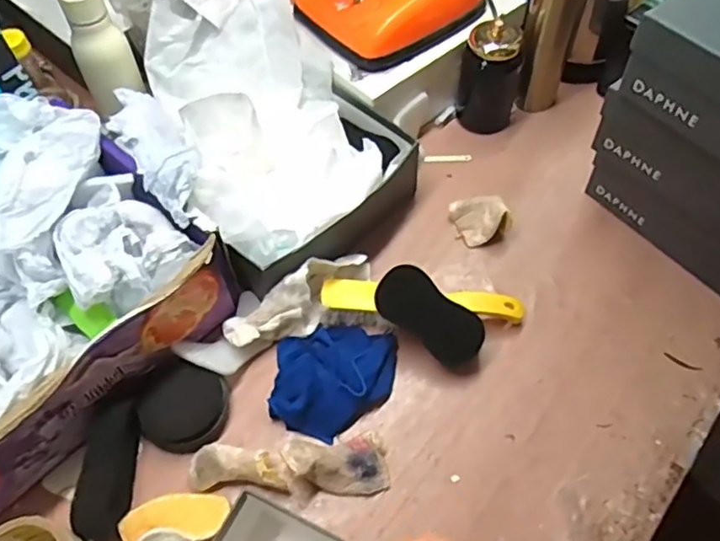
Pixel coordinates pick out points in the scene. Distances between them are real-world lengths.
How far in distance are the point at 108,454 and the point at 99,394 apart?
0.058m

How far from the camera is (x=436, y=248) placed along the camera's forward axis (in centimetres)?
78.1

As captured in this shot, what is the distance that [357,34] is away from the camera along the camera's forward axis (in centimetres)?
78.6

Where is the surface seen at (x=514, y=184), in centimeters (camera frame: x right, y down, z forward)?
(20.7, -11.6, 85.0)

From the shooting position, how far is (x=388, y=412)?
26.71 inches

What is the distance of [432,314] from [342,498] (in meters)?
0.208

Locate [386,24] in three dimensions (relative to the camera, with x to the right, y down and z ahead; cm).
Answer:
(3.2, -29.9, 77.0)

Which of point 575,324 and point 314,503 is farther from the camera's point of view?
point 575,324

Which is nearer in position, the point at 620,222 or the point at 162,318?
the point at 162,318

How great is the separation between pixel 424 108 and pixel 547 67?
0.588 feet

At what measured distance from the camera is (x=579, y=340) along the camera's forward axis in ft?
2.353

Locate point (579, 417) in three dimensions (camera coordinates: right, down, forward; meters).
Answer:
(0.234, 0.157, 0.677)

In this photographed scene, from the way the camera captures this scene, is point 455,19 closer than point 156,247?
No

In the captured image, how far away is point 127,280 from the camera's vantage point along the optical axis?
2.042ft

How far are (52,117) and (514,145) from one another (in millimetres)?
575

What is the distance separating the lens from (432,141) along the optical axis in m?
0.889

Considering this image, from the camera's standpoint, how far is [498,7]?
0.891m

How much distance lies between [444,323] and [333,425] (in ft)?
0.522

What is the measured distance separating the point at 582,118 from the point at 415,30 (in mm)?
276

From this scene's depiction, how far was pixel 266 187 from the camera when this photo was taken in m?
0.746

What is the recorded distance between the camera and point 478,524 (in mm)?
617

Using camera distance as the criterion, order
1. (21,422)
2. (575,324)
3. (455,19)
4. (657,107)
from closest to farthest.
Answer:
(21,422) < (657,107) < (575,324) < (455,19)

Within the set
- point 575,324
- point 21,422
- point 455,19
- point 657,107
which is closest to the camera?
point 21,422
